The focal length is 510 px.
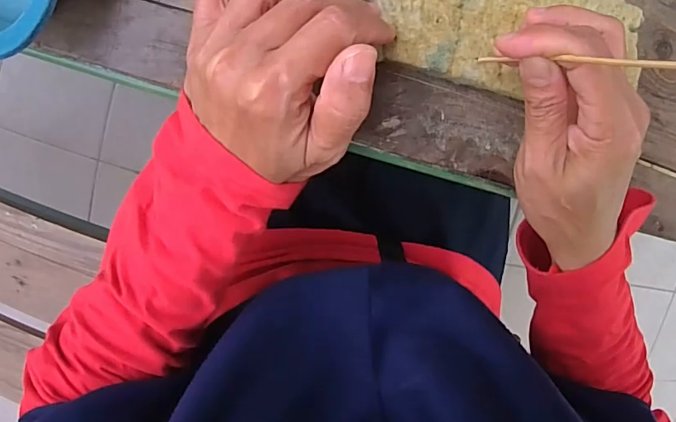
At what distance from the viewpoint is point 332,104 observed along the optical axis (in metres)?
0.187

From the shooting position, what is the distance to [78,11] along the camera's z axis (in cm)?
22.3

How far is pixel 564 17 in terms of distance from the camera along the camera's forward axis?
201mm

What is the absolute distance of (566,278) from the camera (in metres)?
0.239

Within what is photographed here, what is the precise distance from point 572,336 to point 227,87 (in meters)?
0.226

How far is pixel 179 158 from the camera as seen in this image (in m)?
0.234

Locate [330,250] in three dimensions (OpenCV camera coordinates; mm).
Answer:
(-6, 31, 403)

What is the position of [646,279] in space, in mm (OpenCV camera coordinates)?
(798, 204, 1146)

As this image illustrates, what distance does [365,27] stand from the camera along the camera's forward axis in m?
0.195

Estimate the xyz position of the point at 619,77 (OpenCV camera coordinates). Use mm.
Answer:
(110, -51, 172)

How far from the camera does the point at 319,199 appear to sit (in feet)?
1.447

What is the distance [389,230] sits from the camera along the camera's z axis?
0.445 meters

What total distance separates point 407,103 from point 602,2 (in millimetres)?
124

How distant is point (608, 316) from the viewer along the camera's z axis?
248mm
